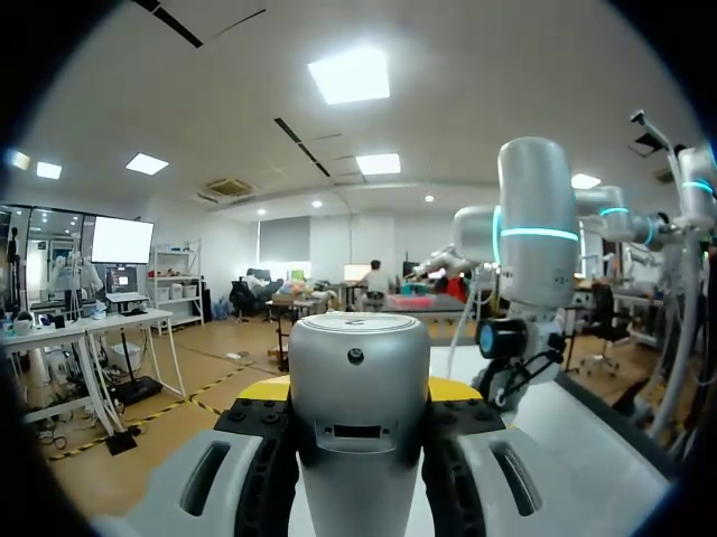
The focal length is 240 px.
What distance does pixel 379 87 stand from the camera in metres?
1.541

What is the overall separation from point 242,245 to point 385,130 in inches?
179.34

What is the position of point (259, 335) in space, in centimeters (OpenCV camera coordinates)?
(-171.4, 95.2, 353.0)

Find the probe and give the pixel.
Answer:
(359, 363)

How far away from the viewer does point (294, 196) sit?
4.200 meters

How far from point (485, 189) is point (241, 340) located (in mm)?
4900

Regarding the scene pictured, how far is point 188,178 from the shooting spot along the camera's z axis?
279.2 centimetres

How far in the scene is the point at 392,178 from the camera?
12.517ft

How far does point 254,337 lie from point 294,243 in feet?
8.260

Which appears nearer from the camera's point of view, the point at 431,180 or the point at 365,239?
the point at 431,180

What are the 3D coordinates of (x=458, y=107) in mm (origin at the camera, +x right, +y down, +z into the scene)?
(947, -1699, 1794)

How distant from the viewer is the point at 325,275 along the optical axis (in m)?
5.133

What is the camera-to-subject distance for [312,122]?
2.112 meters

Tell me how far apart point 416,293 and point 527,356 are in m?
1.876

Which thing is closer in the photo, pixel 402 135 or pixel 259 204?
pixel 402 135

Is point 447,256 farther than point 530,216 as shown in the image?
Yes

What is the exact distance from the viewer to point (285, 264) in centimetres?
523.6

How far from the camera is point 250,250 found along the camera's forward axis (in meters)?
5.577
